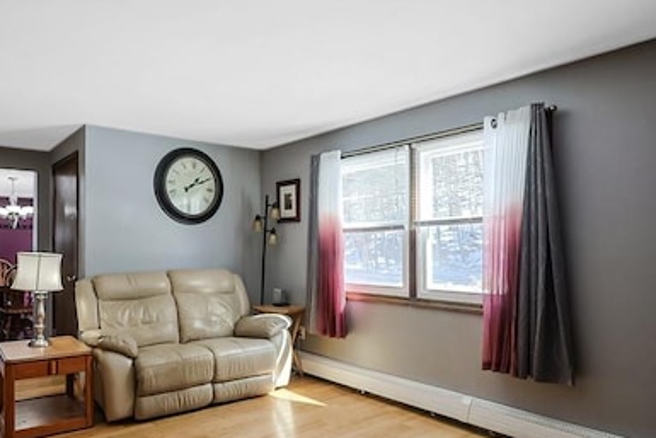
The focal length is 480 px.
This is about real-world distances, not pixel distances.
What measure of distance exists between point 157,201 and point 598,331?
3.52 metres

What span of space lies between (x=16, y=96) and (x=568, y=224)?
3667 millimetres

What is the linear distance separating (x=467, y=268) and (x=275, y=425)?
1740 millimetres

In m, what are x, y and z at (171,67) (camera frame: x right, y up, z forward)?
(-0.95, 0.91, 2.79)

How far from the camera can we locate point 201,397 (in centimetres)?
339

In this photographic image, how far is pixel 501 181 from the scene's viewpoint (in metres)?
3.25

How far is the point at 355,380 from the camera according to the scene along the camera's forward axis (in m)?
4.08

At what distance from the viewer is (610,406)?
9.47 ft

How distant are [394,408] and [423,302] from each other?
0.84 m

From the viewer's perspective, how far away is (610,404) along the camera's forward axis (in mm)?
2888

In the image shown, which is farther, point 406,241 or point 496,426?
point 406,241

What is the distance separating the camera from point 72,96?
3.18 m

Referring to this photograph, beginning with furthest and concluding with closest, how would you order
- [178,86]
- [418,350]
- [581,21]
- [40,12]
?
[418,350], [178,86], [581,21], [40,12]

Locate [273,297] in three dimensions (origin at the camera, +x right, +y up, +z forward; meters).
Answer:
(-0.59, -0.82, 4.93)

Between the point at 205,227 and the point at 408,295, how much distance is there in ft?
6.94

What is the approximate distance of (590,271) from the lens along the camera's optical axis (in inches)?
118

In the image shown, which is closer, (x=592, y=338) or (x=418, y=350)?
(x=592, y=338)

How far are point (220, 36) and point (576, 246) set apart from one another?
2.33 m

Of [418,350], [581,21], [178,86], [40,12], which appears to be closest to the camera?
[40,12]

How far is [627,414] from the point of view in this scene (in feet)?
9.30

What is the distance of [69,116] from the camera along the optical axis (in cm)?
366

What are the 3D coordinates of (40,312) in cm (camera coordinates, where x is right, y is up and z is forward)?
(-208, -67, 312)

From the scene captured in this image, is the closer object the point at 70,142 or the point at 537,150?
the point at 537,150
